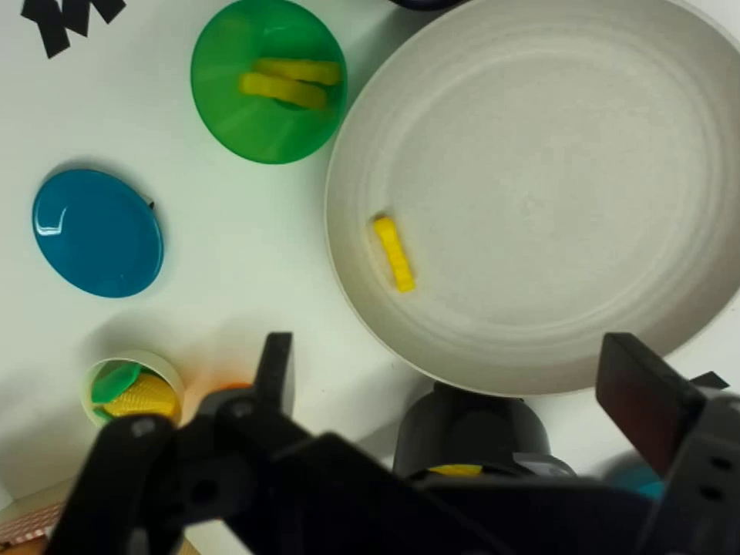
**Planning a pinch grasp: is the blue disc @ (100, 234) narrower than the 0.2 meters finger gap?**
yes

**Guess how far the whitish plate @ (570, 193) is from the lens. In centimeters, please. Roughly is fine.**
35 centimeters

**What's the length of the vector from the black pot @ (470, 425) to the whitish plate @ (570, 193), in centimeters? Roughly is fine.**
16 centimeters

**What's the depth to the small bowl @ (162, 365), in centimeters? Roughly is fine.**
42 centimeters

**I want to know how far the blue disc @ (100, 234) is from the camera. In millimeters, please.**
400 millimeters

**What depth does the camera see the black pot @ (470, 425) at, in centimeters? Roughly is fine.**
37 centimeters

